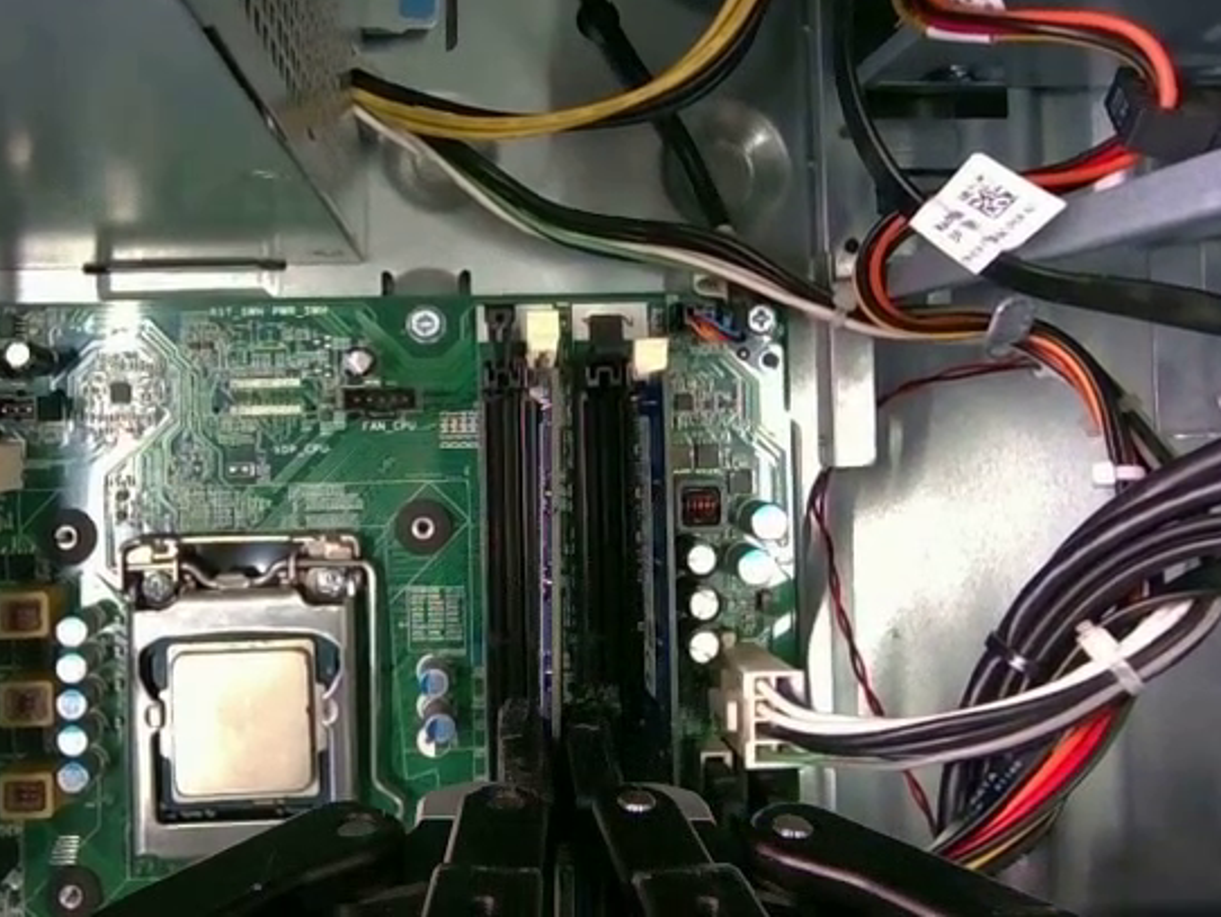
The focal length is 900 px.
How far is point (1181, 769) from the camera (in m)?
0.216
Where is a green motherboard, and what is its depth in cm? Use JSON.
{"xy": [145, 577], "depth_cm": 18.6}
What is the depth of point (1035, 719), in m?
0.141
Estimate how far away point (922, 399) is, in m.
0.211
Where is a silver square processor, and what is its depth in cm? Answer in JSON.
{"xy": [239, 742], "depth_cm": 18.3}
